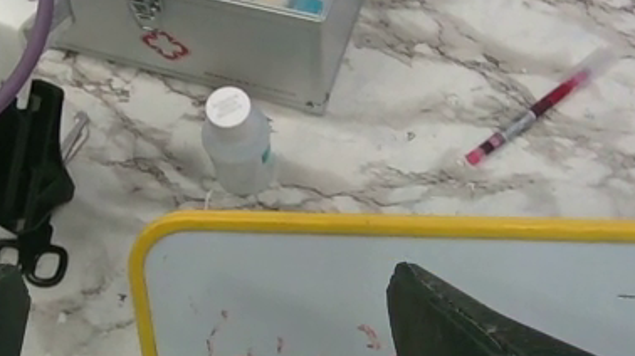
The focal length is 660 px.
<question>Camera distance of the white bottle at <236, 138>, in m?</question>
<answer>0.419 m from the camera.</answer>
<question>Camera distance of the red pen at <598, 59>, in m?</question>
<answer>0.499 m from the camera.</answer>
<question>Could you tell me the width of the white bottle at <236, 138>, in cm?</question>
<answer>Approximately 4.4 cm.</answer>
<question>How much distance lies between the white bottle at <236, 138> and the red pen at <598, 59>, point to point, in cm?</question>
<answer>Straight line: 29.8 cm.</answer>
